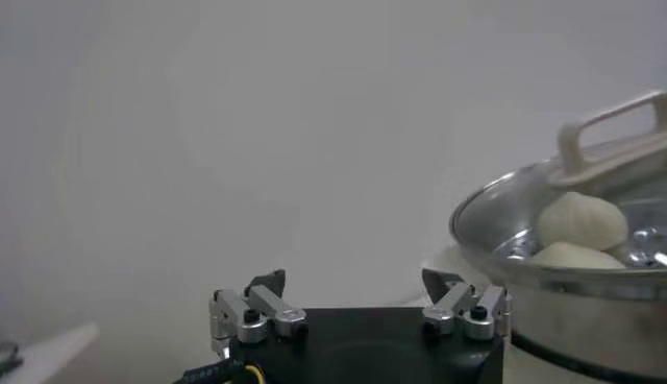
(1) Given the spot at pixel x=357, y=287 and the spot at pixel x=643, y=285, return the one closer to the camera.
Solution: the spot at pixel x=643, y=285
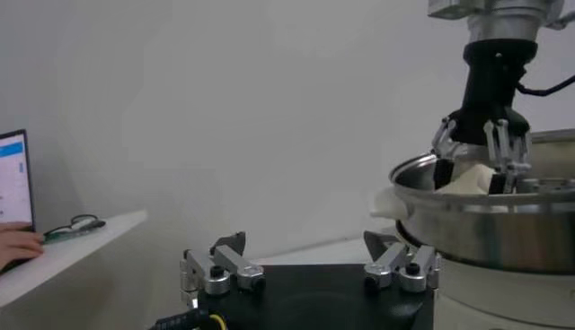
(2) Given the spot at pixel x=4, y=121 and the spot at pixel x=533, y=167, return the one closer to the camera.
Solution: the spot at pixel x=533, y=167
